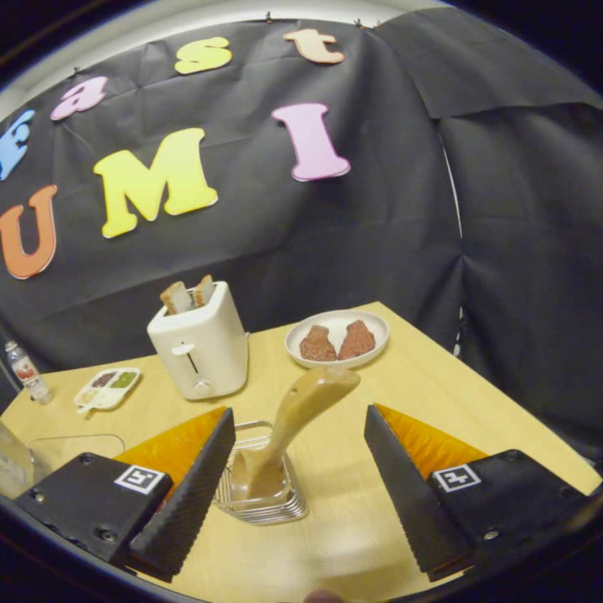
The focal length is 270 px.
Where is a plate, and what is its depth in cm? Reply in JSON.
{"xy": [336, 319], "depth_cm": 59.4}
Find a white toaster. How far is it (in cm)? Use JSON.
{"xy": [198, 336], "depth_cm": 37.3}
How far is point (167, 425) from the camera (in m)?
0.360
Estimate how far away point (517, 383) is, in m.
0.622
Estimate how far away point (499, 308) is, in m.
0.674
